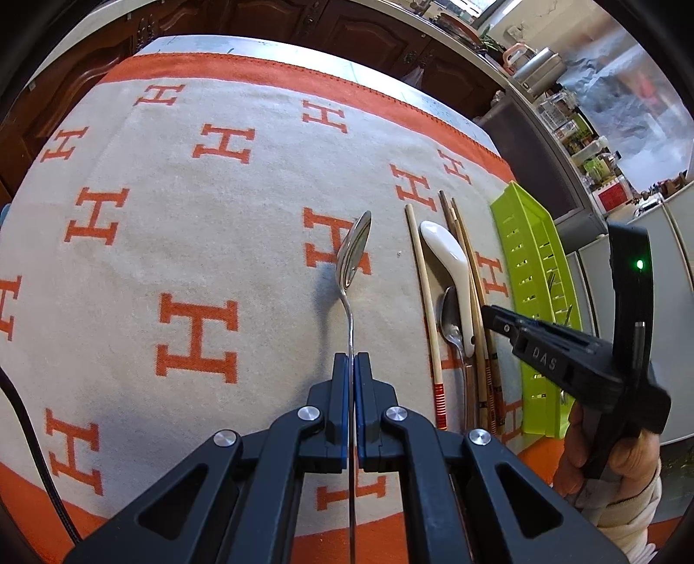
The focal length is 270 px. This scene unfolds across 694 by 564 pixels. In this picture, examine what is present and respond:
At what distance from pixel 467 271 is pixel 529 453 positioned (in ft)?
0.728

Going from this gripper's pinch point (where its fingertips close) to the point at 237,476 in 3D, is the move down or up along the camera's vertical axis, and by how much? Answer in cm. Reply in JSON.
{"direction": "down", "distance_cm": 1.8}

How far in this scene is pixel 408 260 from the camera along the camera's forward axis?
20.7cm

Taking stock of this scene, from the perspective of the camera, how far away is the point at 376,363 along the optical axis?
6.60 inches

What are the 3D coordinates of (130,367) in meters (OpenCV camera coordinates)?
(-0.116, 0.040, 0.106)

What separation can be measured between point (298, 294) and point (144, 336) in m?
0.097

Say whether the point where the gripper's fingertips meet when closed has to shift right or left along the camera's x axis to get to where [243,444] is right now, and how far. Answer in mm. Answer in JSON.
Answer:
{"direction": "left", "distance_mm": 31}

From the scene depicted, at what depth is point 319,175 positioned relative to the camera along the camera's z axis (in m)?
0.198

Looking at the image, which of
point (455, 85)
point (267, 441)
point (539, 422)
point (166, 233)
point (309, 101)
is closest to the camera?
point (267, 441)

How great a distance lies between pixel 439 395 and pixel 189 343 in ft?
0.547

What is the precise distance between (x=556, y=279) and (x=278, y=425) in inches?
15.54

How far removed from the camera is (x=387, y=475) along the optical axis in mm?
145

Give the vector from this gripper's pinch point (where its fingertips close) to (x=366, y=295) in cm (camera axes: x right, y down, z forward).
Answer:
(1.5, -3.4, 5.0)

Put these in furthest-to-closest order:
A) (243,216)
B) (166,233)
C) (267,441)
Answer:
1. (243,216)
2. (166,233)
3. (267,441)

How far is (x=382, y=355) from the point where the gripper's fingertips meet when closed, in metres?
0.048

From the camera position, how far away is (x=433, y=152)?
28.8cm

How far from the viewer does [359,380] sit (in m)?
0.101

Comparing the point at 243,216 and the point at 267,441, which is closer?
the point at 267,441

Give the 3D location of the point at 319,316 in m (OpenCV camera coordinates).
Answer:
(-0.016, 0.013, 0.162)

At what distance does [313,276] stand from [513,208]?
263 millimetres

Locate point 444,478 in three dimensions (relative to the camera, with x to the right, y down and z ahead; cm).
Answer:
(2.4, 4.4, 5.0)

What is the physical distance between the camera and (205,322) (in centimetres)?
13.3

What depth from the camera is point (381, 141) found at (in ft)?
0.816

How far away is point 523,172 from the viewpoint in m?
0.685

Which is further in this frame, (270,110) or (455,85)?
(455,85)

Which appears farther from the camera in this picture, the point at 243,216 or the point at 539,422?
the point at 539,422

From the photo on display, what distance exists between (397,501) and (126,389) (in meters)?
0.183
